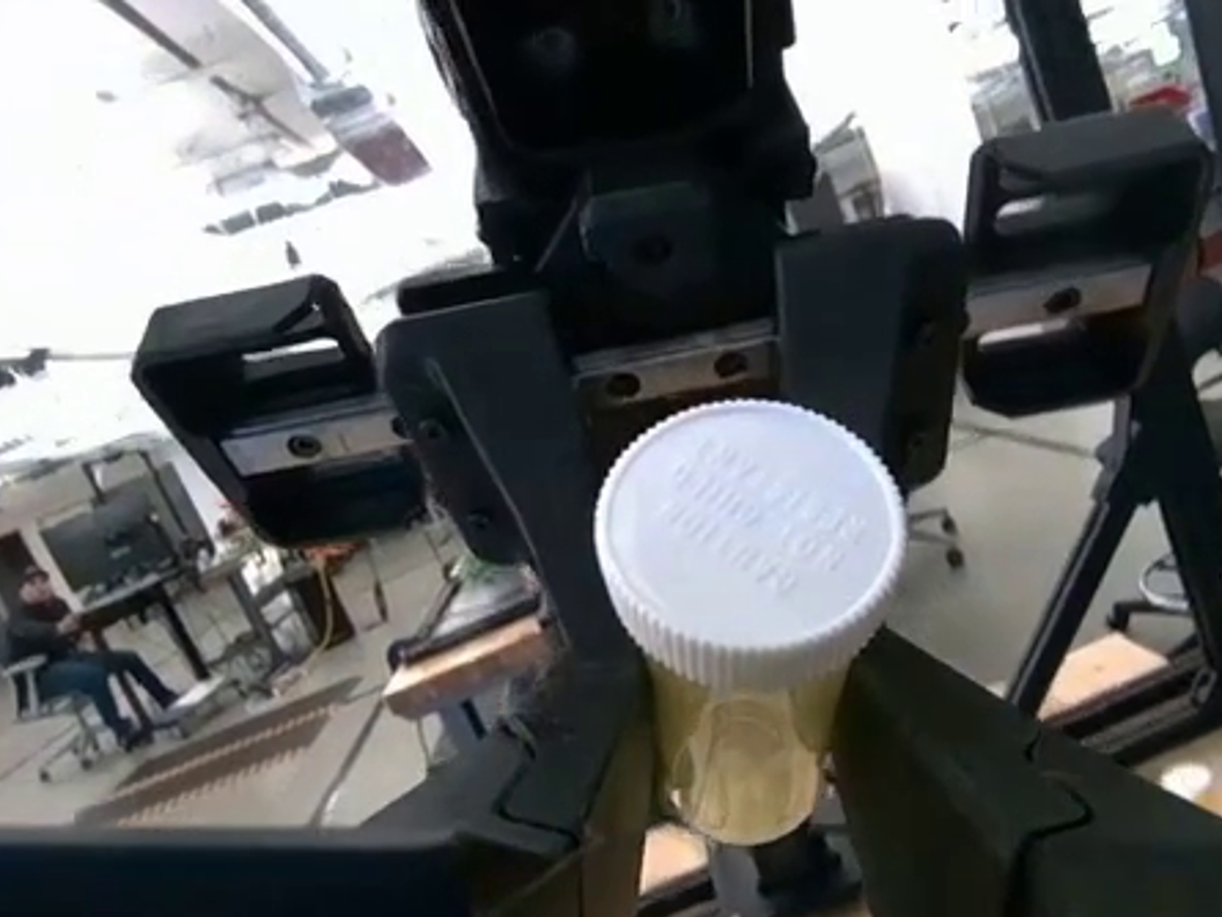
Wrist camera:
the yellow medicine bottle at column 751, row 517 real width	0.023 m
